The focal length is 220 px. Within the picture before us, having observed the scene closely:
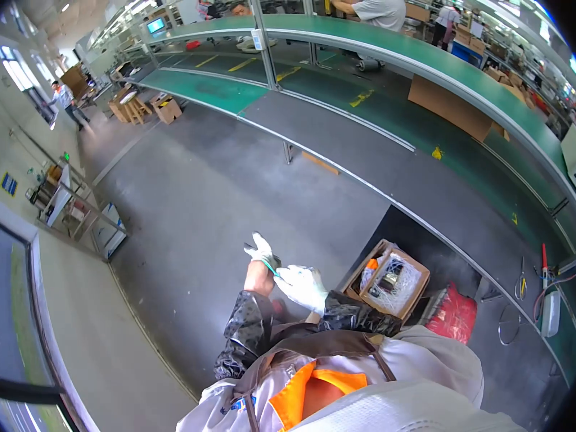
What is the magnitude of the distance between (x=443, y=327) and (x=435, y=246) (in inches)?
31.90

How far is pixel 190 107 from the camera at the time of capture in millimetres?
2462

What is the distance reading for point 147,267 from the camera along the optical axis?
1.565 meters

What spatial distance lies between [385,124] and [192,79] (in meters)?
1.621

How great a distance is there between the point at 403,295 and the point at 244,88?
5.011ft

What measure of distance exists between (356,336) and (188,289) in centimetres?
149.2

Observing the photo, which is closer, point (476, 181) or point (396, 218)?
point (476, 181)

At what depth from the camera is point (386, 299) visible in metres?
0.973

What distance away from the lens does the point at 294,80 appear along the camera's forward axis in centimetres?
123.9

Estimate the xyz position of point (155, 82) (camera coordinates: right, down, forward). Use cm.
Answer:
(-143.8, -150.3, 180.2)

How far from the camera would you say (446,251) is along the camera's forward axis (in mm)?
1305

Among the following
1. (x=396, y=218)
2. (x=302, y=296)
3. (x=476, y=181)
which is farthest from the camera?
(x=396, y=218)

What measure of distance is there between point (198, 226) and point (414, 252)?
1.714 m

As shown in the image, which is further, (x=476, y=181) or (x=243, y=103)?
(x=243, y=103)

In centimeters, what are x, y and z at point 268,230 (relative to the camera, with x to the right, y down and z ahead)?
(-13.0, 9.9, 152.1)

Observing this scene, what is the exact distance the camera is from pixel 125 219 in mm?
1812

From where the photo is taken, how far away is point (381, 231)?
59.81 inches

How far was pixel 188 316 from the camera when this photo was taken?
4.525 feet

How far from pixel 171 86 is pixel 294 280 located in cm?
206.4

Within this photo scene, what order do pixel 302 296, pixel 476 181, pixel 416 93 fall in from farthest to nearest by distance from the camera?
pixel 416 93 → pixel 476 181 → pixel 302 296

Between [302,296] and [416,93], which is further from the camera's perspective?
[416,93]

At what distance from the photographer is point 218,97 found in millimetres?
1285

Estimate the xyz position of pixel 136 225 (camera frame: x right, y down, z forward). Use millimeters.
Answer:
(-1404, 83, 1720)
